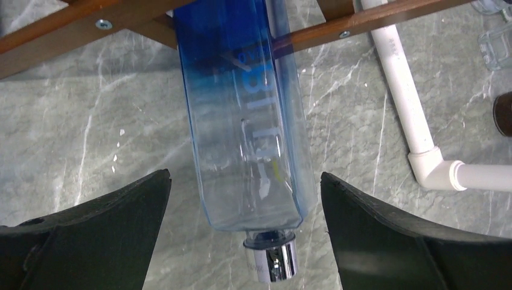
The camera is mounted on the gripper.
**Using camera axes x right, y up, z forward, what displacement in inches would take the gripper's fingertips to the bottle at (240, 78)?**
(-0.1, 2.2, -0.2)

